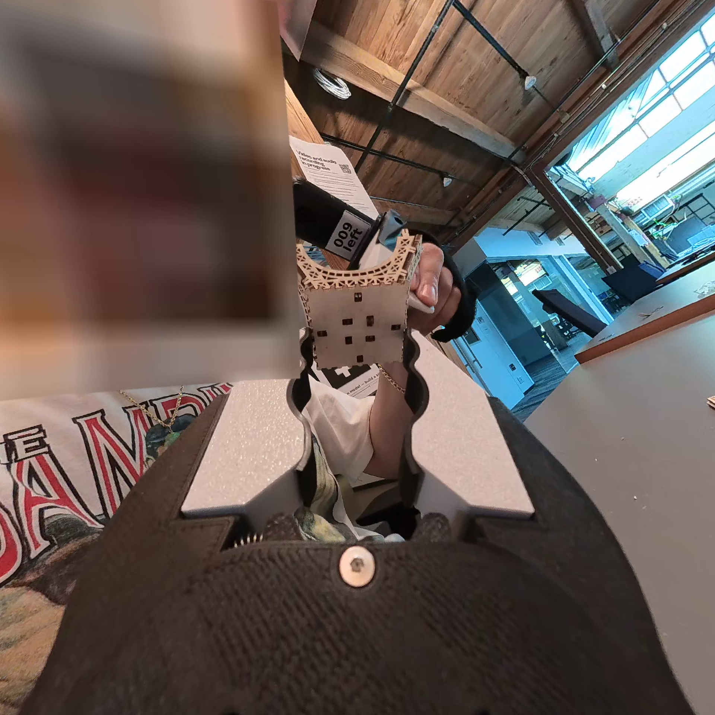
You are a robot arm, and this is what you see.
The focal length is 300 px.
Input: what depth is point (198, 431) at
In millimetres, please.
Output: 79 mm.
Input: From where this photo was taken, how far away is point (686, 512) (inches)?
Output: 5.9 in.
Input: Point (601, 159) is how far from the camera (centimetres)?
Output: 486.9 cm.
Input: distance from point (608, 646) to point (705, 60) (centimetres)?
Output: 705.7 cm.
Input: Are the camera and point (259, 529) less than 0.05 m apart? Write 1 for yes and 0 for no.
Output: 0
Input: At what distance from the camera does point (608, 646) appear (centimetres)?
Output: 4.2 cm.
